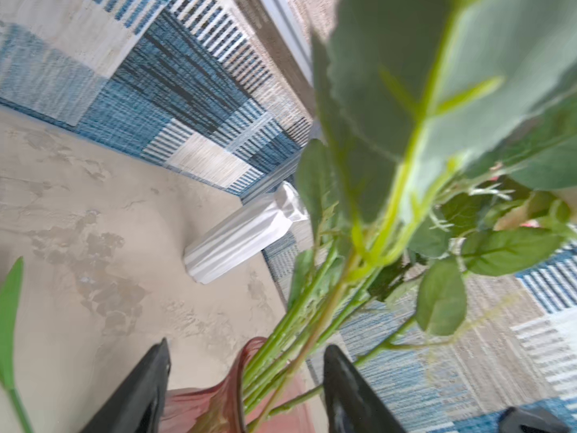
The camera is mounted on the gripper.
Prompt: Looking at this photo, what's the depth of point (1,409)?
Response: roughly 0.208 metres

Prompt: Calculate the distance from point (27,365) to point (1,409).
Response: roughly 0.036 metres

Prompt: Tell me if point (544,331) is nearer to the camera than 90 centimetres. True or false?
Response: true

